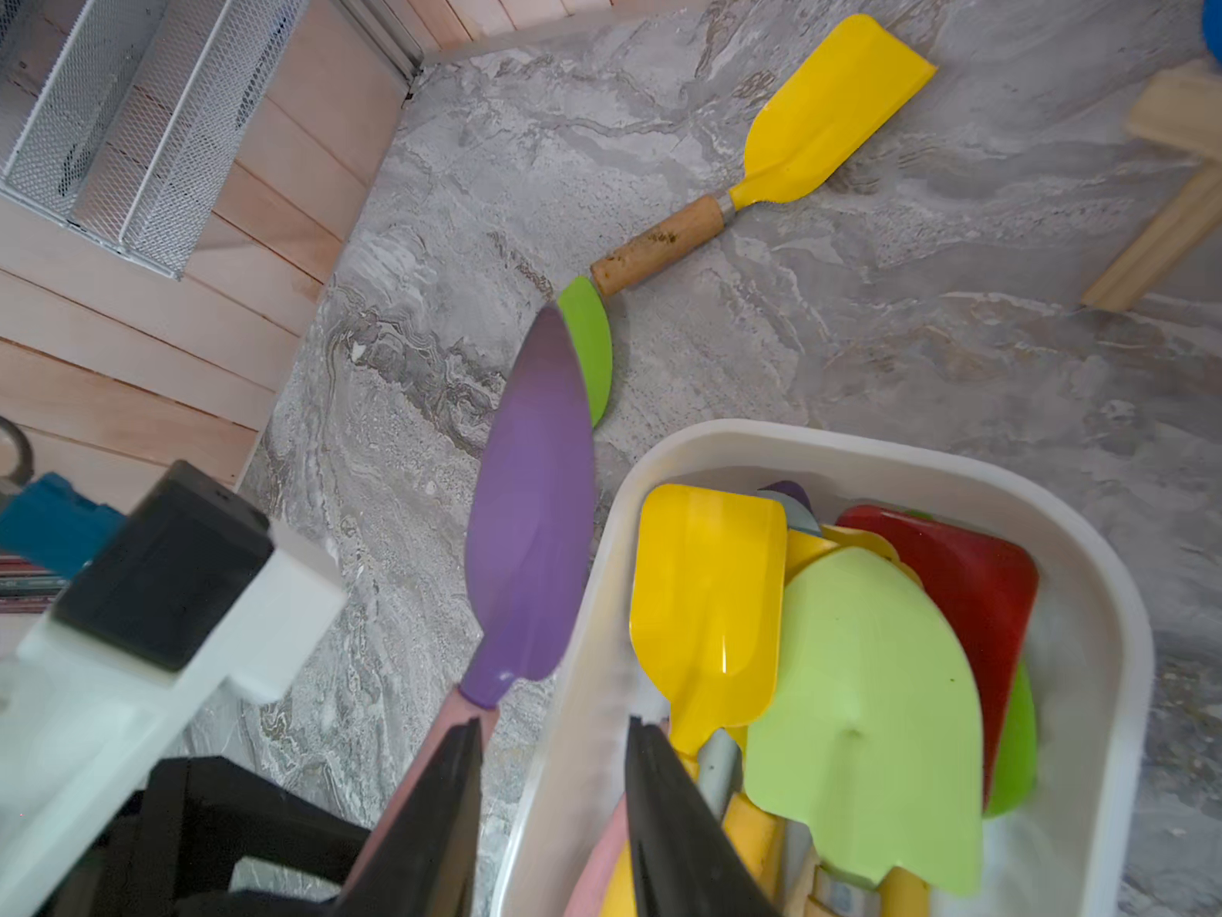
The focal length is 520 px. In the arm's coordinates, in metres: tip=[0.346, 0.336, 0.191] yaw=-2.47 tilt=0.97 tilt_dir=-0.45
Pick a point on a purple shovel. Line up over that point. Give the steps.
Purple shovel: pixel (528, 534)
Going straight down, the gripper lands at: (746, 712)
Error right in the image: about -0.032 m
Error up in the image: about 0.048 m
Image right, in the arm's axes = (cos(yaw), sin(yaw)) = (cos(-2.47), sin(-2.47)) = (-0.783, -0.622)
Image up, in the arm's axes = (-sin(yaw), cos(yaw)) = (0.622, -0.783)
Move = error right * image right + error up * image up = -0.032 * (-0.783, -0.622) + 0.048 * (0.622, -0.783) = (0.055, -0.018) m
Goal = tip + move = (0.346, 0.336) + (0.055, -0.018) = (0.401, 0.318) m
Distance to move = sqrt(0.055^2 + (-0.018)^2) = 0.058 m
Lined up to begin with (within 0.02 m)? 0.058 >= 0.02, so no
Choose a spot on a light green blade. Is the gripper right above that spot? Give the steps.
Light green blade: pixel (867, 737)
Going straight down, the gripper lands at: (746, 712)
Error right in the image: about 0.040 m
Error up in the image: about -0.006 m
Image right, in the arm's axes = (cos(yaw), sin(yaw)) = (cos(-2.47), sin(-2.47)) = (-0.783, -0.622)
Image up, in the arm's axes = (-sin(yaw), cos(yaw)) = (0.622, -0.783)
Move = error right * image right + error up * image up = 0.040 * (-0.783, -0.622) + (-0.006) * (0.622, -0.783) = (-0.035, -0.020) m
Goal = tip + move = (0.346, 0.336) + (-0.035, -0.020) = (0.311, 0.316) m
Distance to move = sqrt((-0.035)^2 + (-0.020)^2) = 0.040 m
Lined up (within 0.02 m)? 0.040 >= 0.02, so no
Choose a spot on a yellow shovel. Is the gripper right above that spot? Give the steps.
Yellow shovel: pixel (862, 72)
Going straight down, the gripper lands at: (746, 712)
Error right in the image: about 0.091 m
Error up in the image: about 0.285 m
Image right, in the arm's axes = (cos(yaw), sin(yaw)) = (cos(-2.47), sin(-2.47)) = (-0.783, -0.622)
Image up, in the arm's axes = (-sin(yaw), cos(yaw)) = (0.622, -0.783)
Move = error right * image right + error up * image up = 0.091 * (-0.783, -0.622) + 0.285 * (0.622, -0.783) = (0.106, -0.280) m
Goal = tip + move = (0.346, 0.336) + (0.106, -0.280) = (0.452, 0.056) m
Distance to move = sqrt(0.106^2 + (-0.280)^2) = 0.299 m
Lined up (within 0.02 m)? 0.299 >= 0.02, so no
